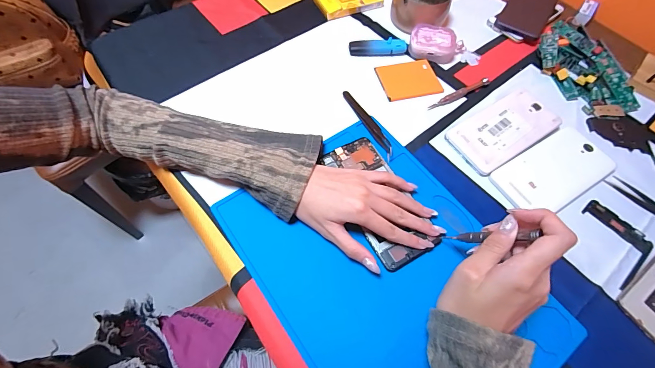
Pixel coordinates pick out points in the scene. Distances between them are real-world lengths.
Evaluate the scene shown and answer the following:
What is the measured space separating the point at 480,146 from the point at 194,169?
335mm

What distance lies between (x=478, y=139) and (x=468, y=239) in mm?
154

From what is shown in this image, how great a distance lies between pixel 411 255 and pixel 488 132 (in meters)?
0.196

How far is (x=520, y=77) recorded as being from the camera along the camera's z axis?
18.69 inches

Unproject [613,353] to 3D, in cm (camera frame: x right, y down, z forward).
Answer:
(26.5, 15.7, 30.2)

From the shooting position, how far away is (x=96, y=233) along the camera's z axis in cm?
111.7

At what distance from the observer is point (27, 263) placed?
1034mm

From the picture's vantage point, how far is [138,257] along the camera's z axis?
1090 millimetres

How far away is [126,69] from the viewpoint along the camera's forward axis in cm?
44.6

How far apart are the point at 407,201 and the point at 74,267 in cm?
117.9

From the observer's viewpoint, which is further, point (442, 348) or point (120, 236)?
point (120, 236)

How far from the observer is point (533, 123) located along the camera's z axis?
414mm

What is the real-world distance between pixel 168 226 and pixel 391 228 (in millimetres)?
1034

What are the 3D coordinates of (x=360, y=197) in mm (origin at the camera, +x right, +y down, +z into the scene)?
(32, 13, 315)

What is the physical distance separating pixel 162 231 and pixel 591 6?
1261 mm

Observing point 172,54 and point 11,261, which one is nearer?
point 172,54

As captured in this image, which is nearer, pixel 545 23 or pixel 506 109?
pixel 506 109

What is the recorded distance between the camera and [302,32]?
499mm

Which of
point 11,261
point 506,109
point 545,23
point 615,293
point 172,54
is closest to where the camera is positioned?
point 615,293

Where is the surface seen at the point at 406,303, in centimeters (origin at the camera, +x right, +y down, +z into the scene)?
(7.7, 11.6, 31.5)

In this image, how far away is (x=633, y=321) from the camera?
316 mm

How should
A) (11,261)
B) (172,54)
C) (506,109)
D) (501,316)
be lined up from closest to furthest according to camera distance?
1. (501,316)
2. (506,109)
3. (172,54)
4. (11,261)

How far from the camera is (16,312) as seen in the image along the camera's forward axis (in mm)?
955
